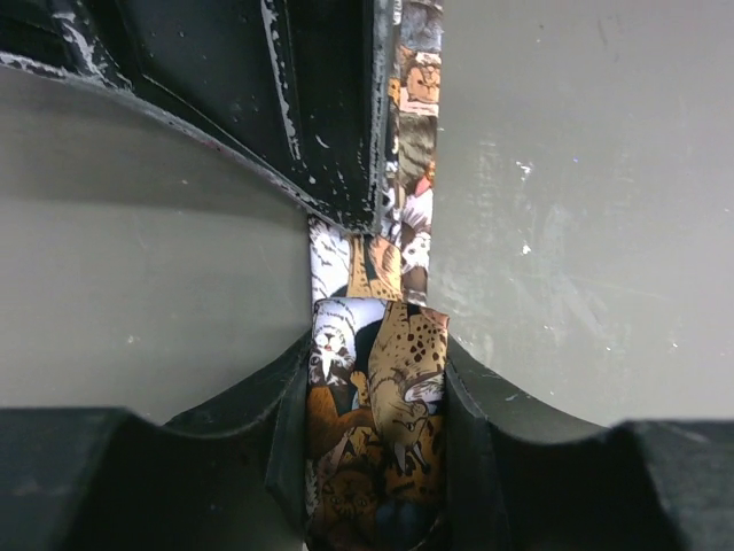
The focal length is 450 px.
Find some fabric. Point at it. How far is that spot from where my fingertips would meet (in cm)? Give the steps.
Where the fingertips would meet: at (375, 334), depth ~ 14.9 cm
Fabric: at (375, 481), depth ~ 10.3 cm
Ahead = object depth - fingertip depth = 10.3 - 14.9 = -4.6 cm
Right of the fingertips ~ 0.0 cm
Down from the fingertips ~ 2.8 cm
Total distance = sqrt(ahead**2 + right**2 + down**2) = sqrt((-4.6)**2 + 0.0**2 + 2.8**2) = 5.4 cm
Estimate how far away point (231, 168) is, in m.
0.149
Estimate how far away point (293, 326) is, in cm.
15.1
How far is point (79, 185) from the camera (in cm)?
14.3
